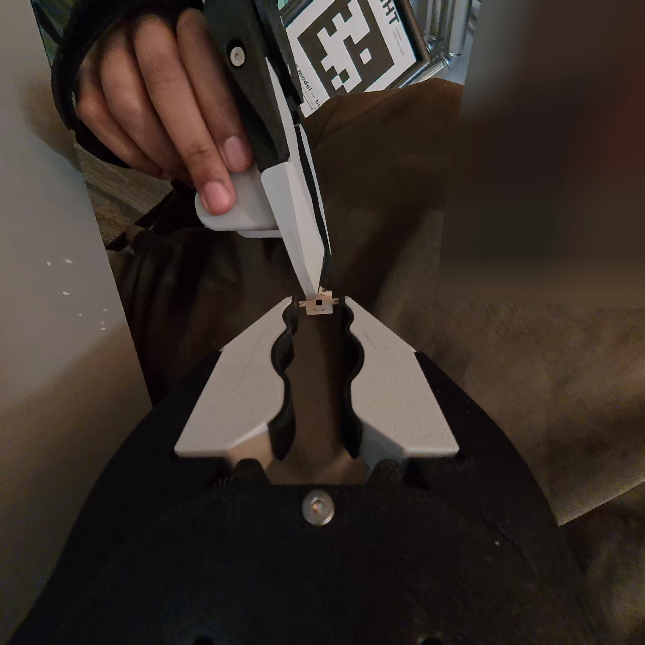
Verify: the spot at x=216, y=238 has smaller depth from the camera than the spot at x=420, y=216. No
Verify: the spot at x=385, y=284 has smaller depth from the camera than the spot at x=200, y=388. No
Verify: the spot at x=285, y=237 has smaller depth from the camera than the spot at x=625, y=494. Yes
